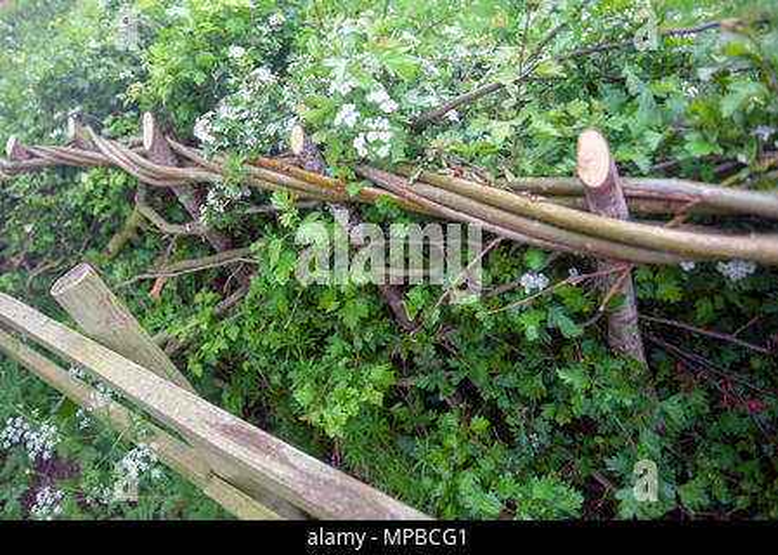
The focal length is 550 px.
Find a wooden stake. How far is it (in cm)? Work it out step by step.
Pixel: (614, 208)
Edges: (589, 129), (652, 396)
Size in the image = √((652 - 589)² + (396 - 129)²) = 274 px
True size ≈ 40.0 cm
Depth = focal length · true size / size in the image = 550 · 40.0 / 274 = 80.3 cm
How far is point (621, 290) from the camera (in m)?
0.952
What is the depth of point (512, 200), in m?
0.907
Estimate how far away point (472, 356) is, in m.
1.187
